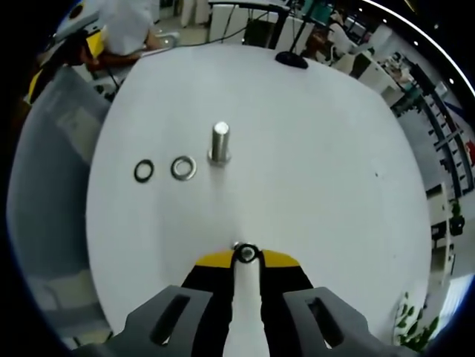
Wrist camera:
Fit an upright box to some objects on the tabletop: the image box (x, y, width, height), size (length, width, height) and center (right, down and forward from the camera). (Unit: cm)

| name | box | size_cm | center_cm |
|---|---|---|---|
| silver metal bolt | [209, 122, 21, 44] | [2.8, 1.9, 6.6] | [-2.2, -3.7, 18.6] |

